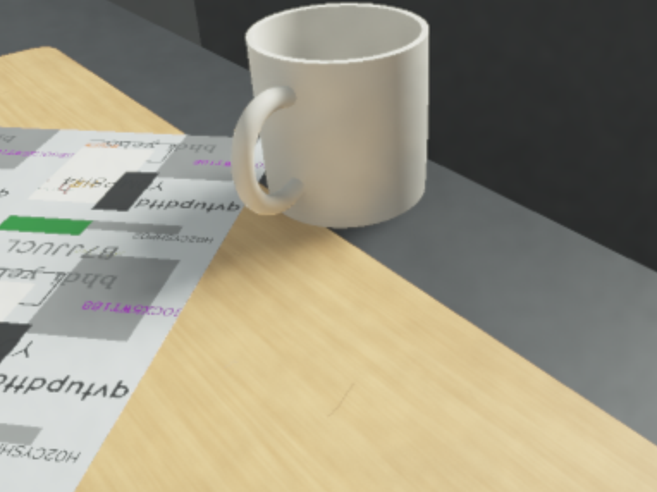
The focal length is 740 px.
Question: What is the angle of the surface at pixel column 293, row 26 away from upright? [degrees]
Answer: 0°

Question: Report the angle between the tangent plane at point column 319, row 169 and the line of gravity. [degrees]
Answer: 1°

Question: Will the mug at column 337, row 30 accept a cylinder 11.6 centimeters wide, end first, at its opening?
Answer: no

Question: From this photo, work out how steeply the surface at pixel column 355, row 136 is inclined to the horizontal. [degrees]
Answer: 89°

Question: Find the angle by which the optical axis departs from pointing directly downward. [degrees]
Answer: 56°

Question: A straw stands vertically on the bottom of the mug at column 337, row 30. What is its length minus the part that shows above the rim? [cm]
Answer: 8.5 centimeters

